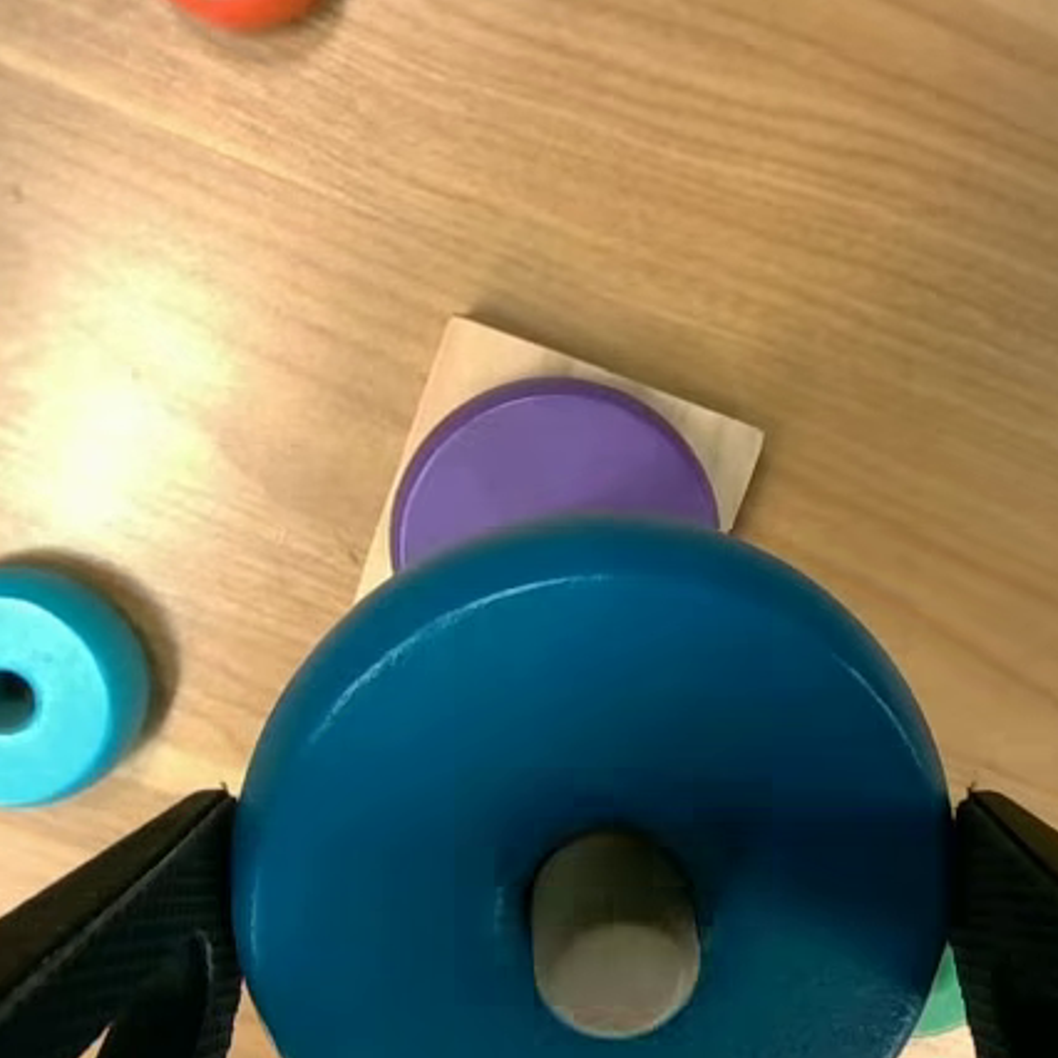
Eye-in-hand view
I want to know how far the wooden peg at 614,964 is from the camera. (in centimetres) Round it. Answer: 7
